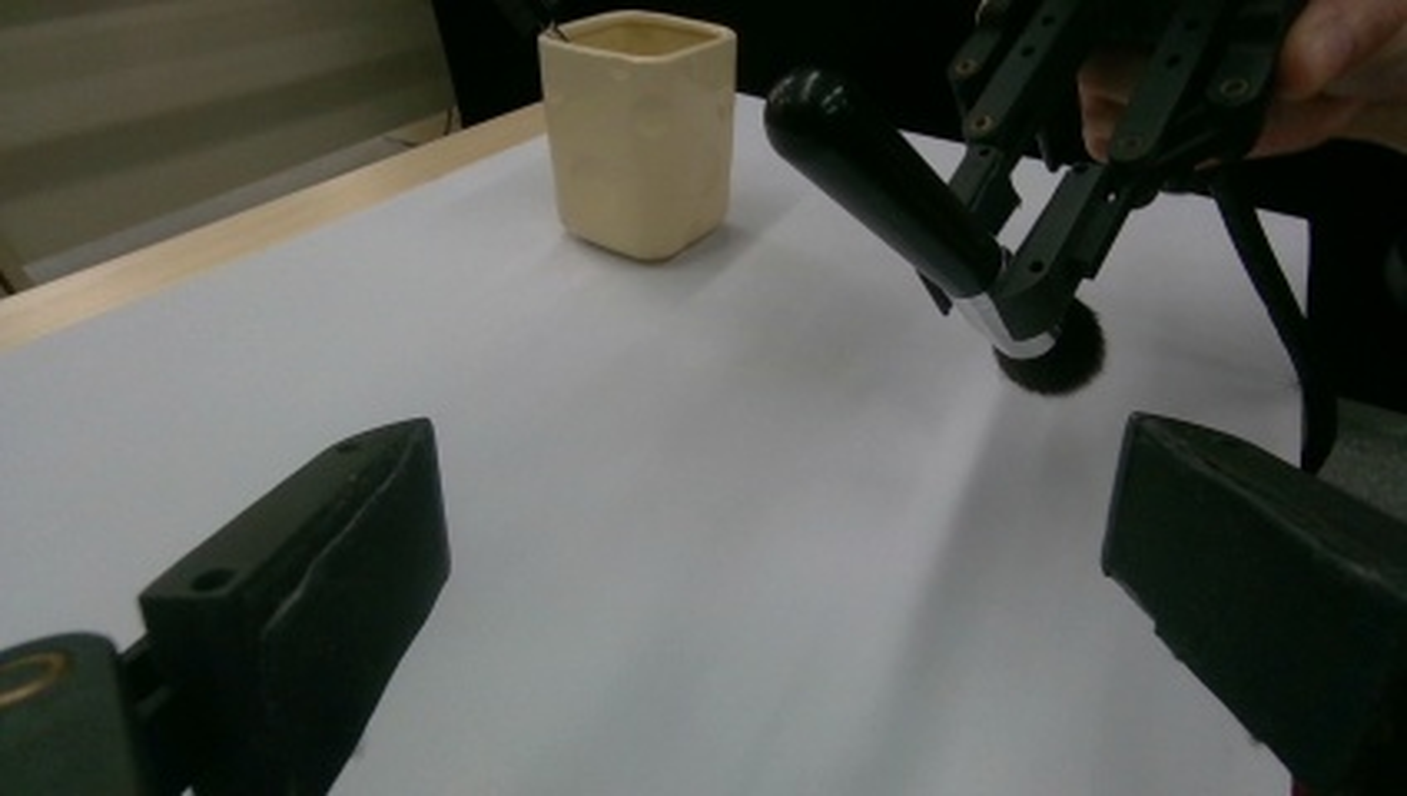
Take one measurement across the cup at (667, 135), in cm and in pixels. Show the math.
Real size: about 9.7 cm
Opposite edges: (549, 135), (731, 135)
Size in the image = 731 - 549 = 182 px
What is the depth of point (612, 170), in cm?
36.6
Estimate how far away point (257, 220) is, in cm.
46.9
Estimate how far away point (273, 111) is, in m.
1.403
